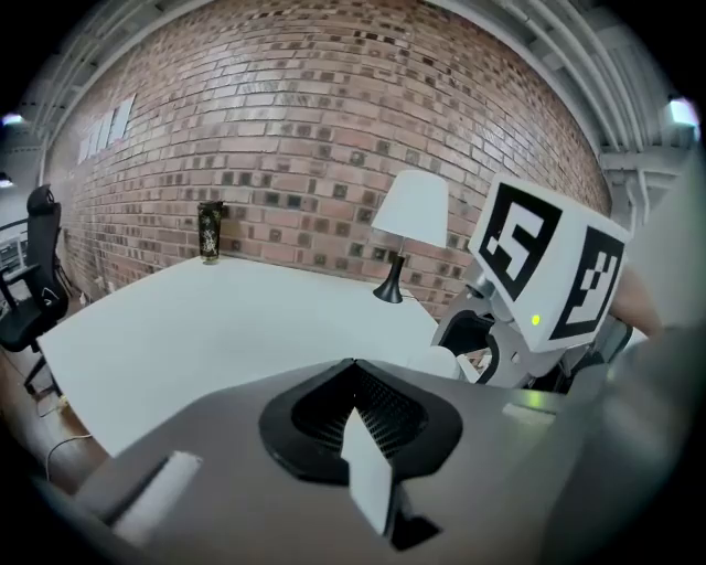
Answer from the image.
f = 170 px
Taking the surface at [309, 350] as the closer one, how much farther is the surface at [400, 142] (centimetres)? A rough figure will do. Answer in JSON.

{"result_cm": 21}

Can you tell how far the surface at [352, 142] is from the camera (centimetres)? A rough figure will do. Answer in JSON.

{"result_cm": 46}

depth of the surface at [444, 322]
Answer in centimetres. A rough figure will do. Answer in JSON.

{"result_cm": 18}

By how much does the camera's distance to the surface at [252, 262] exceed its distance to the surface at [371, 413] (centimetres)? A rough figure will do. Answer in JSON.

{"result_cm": 47}

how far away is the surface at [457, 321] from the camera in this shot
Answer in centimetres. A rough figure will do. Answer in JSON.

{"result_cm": 15}

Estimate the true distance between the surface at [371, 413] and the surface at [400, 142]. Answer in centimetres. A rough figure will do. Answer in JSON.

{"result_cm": 69}

